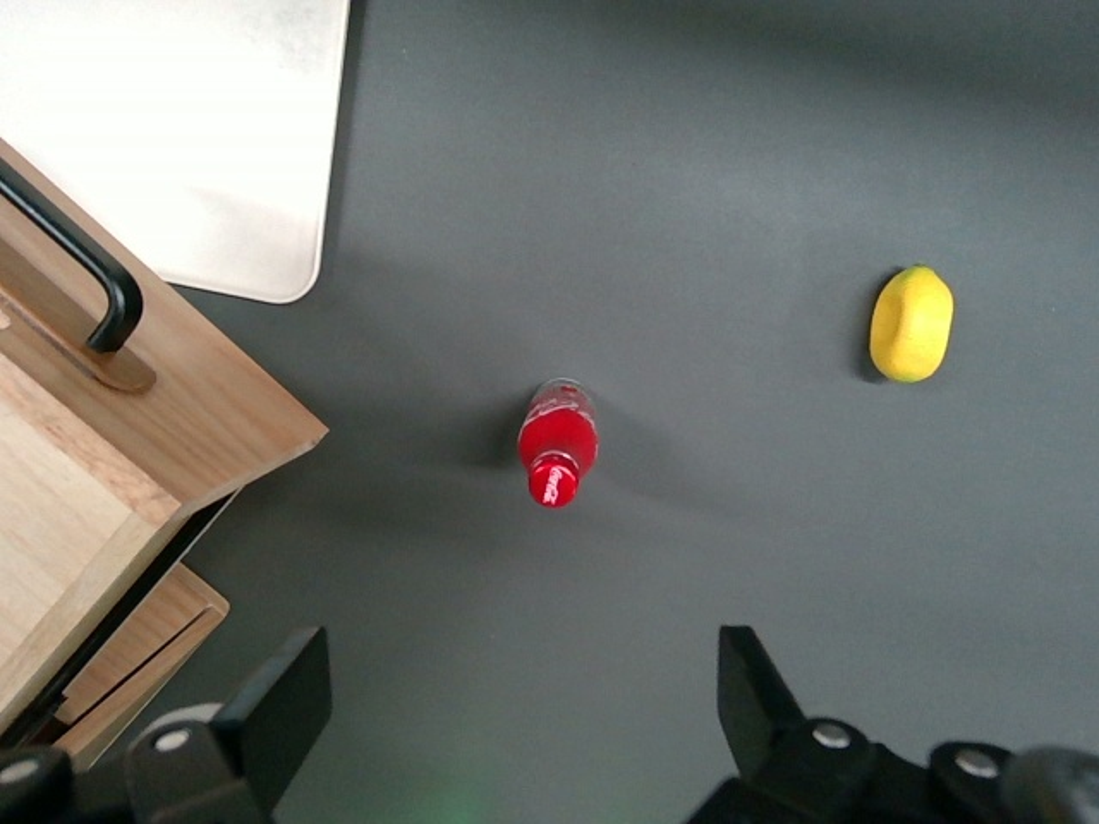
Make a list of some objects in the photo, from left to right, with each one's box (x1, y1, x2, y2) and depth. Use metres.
white tray: [0, 0, 350, 302], 0.503 m
wooden drawer cabinet: [0, 141, 326, 731], 0.239 m
red soda bottle: [519, 379, 598, 508], 0.403 m
yellow lemon: [871, 266, 953, 383], 0.472 m

